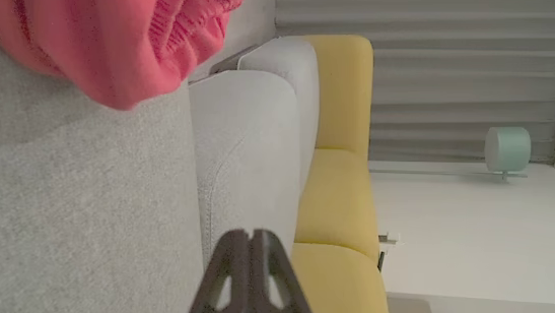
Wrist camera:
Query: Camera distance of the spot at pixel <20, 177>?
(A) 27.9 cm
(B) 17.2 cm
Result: B
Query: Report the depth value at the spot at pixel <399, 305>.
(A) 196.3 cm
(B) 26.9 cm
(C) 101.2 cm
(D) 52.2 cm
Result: A
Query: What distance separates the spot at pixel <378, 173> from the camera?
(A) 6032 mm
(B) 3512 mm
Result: B
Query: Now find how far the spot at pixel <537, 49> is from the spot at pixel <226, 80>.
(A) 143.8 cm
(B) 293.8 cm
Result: B
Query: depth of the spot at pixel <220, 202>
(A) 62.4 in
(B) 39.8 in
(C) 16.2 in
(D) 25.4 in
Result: D
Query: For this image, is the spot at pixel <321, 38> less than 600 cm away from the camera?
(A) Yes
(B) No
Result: A
